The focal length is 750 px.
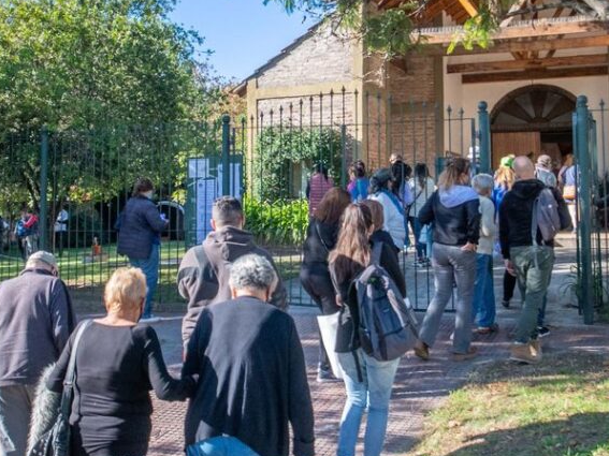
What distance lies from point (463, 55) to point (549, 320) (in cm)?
1195

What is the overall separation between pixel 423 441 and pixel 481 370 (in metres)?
1.53

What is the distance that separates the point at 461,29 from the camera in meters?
14.3

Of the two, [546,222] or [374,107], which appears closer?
[546,222]

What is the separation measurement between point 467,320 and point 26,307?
3.87 meters

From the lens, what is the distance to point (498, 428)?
4797 millimetres

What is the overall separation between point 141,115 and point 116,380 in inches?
433

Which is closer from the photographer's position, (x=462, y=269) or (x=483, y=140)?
(x=462, y=269)

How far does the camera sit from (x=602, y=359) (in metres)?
6.39

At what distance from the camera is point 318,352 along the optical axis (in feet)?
24.1

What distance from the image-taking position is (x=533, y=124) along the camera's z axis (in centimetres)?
1944

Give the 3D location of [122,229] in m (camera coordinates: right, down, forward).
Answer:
(-2.11, 0.01, 8.77)

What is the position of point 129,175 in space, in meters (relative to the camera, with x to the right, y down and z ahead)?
(-2.78, -0.83, 11.97)

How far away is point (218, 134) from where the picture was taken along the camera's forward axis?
483 inches

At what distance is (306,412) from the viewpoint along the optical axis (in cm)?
329

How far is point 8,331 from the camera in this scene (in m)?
4.21

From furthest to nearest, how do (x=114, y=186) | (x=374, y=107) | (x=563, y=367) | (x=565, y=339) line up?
1. (x=374, y=107)
2. (x=114, y=186)
3. (x=565, y=339)
4. (x=563, y=367)

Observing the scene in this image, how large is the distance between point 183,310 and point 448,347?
4029 mm

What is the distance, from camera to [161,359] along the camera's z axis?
11.2 ft

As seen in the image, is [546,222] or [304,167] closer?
[546,222]

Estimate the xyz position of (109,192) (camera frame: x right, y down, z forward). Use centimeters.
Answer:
(-316, -57, 1218)

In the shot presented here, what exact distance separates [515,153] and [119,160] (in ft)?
39.9

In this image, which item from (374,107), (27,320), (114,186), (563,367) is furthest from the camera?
(374,107)
